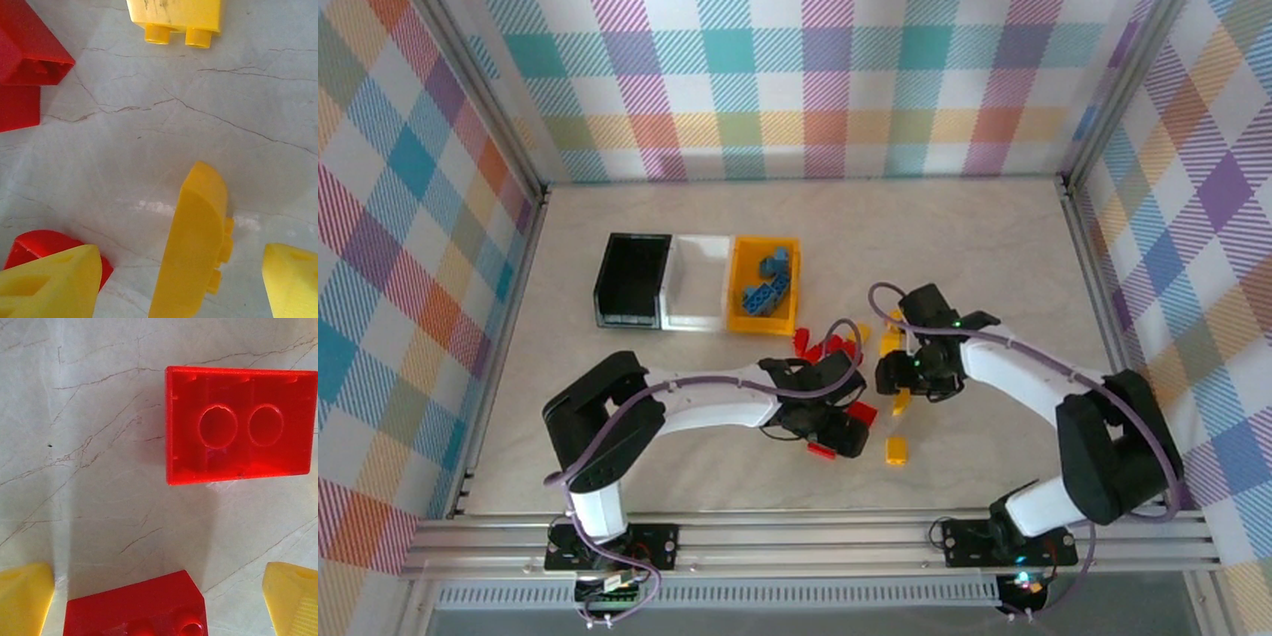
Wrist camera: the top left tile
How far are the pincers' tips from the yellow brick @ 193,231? 11 millimeters.
